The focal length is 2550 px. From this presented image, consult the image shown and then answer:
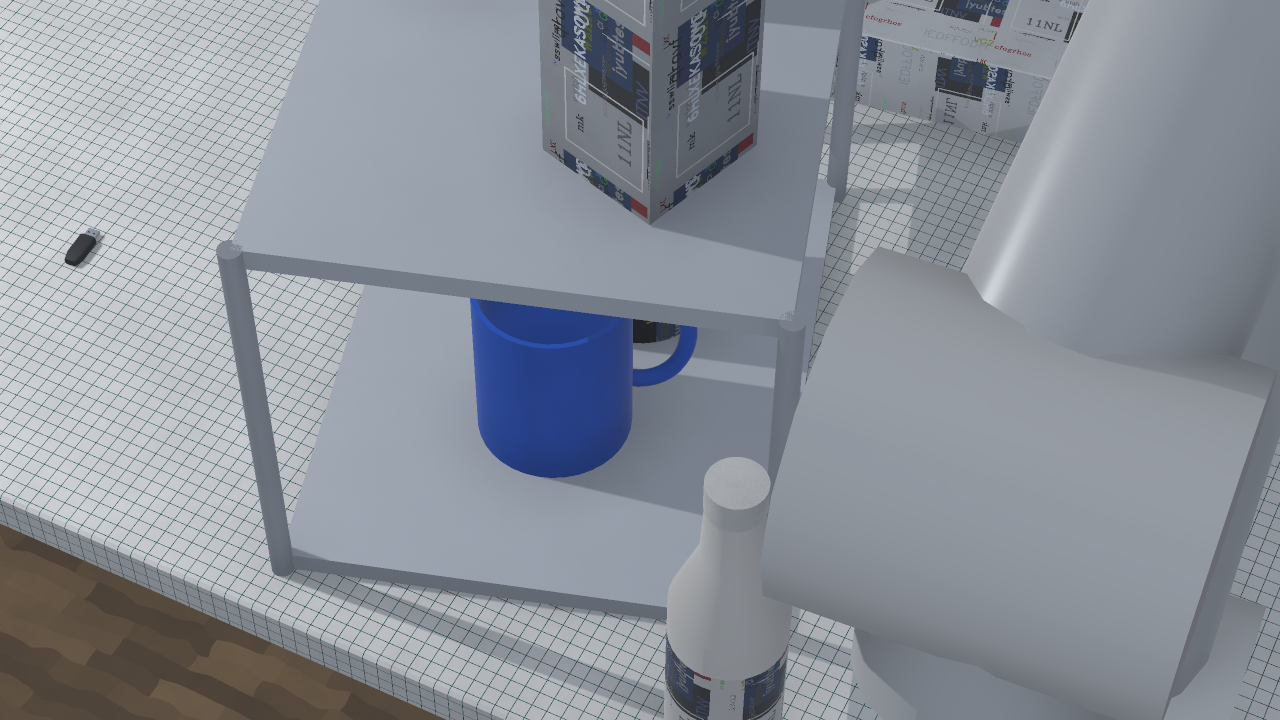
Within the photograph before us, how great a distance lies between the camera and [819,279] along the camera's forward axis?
4.996 feet

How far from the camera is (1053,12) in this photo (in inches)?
63.22

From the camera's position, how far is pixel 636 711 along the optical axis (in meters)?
1.34

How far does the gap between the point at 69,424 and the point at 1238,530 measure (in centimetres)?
70.7

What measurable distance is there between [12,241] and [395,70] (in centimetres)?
38.3

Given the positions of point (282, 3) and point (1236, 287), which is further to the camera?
point (282, 3)

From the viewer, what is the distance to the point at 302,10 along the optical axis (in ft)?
5.55

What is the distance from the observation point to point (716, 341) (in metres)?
1.49

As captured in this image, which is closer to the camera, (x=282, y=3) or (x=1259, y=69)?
(x=1259, y=69)

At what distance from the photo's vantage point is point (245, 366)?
125.9 cm

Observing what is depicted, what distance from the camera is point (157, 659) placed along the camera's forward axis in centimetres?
222.0

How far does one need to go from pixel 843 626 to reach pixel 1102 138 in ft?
2.27

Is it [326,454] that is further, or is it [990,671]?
[326,454]

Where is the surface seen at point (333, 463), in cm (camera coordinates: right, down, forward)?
(-17.2, 5.8, 143.0)

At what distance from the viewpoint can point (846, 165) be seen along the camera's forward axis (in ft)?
5.12

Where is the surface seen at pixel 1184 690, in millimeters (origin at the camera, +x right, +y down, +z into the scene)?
(249, 151, 1166)

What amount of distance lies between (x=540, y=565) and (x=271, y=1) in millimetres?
504

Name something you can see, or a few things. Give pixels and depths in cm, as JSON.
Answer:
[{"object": "bottle", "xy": [727, 609], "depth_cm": 118.9}, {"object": "plug", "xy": [81, 247], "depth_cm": 154.3}]
